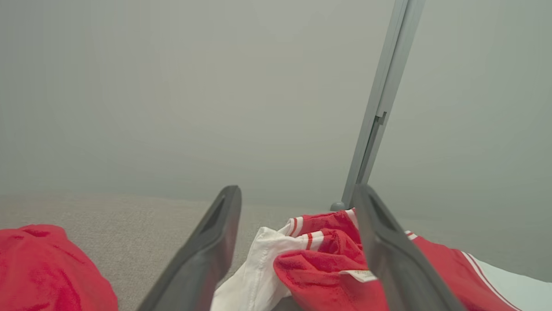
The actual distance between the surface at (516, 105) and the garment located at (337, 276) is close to 80 centimetres.
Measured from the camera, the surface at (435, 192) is 78 centimetres away.
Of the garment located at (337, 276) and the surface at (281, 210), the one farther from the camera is the surface at (281, 210).
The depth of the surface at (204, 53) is 61 centimetres.
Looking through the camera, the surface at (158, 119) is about 65 centimetres away.
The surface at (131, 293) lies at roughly 25 centimetres from the camera.
